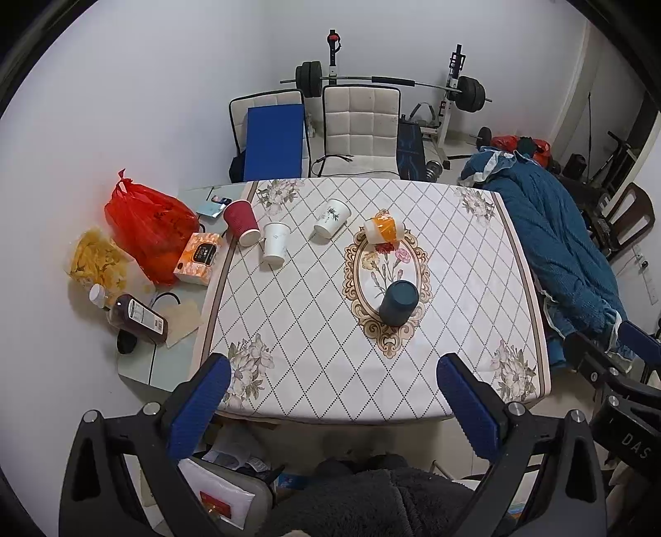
[request] Say the depth of the table located at <474, 288>. Use millimetres. Tell me briefly.
[reply] Approximately 562 mm.
[request] Please tell me the depth of the red plastic bag located at <144, 219> as seen from the camera. Use millimetres. Tell me briefly.
[reply] About 501 mm from the camera.
[request] Find the distance between the surface at <412, 96> and the camera. Use millimetres. Tell me briefly.
[reply] Somewhere near 1763 mm.
[request] Out of the dark teal cup located at <399, 302> and the surface at <182, 290>, which one is the farther away? Tell me briefly.
[reply] The surface at <182, 290> lies farther out.
[request] Which one is closer up, the red cup located at <242, 222> or the sauce bottle located at <139, 318>? Tell me briefly.
[reply] The sauce bottle is nearer the lens.
[request] Distance, the red plastic bag located at <144, 219> to the red cup located at <242, 222>, in millimetres? Tell me briefly.
[reply] Around 270 mm.
[request] Let me know the depth of the plain white cup located at <274, 243>. Use millimetres. Tell me briefly.
[reply] It's roughly 583 mm from the lens.
